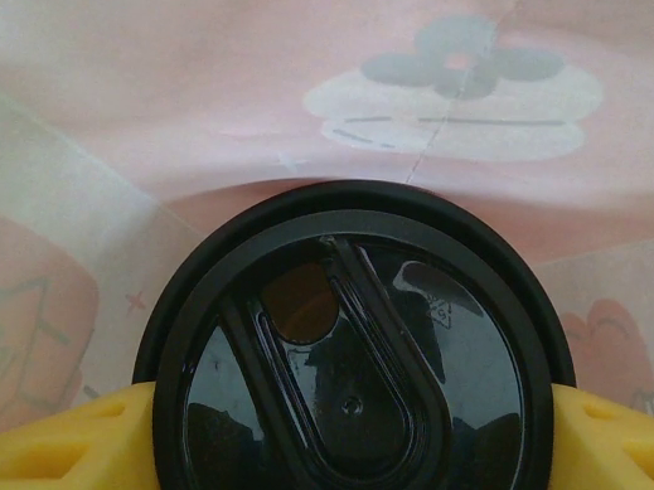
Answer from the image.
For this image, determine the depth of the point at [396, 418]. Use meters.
0.087m
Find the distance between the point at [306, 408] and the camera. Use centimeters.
8.8cm
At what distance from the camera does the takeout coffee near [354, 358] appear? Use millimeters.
89mm
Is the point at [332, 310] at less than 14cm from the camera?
yes
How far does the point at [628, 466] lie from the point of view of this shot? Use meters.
0.063m
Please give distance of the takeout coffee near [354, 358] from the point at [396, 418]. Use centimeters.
1.3cm
